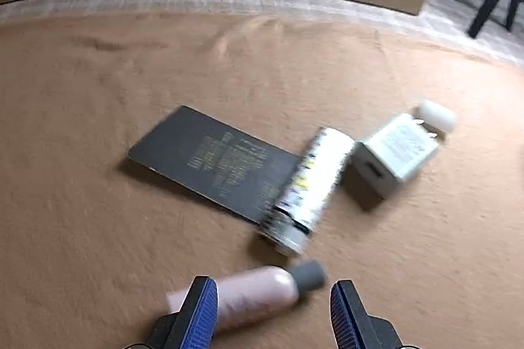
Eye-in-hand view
Which horizontal direction in the camera image points from the pink bottle at <252, 294> toward the white charger: right or left? Answer: Right.
If the white charger drifted to the left in the image and the patterned tube didn't move, would the two get closer horizontally? Answer: Yes.
Looking from the camera, where would a wedge on the black card at <209, 159> stop it from drifting sideways into the patterned tube, right or left? Answer: Right.
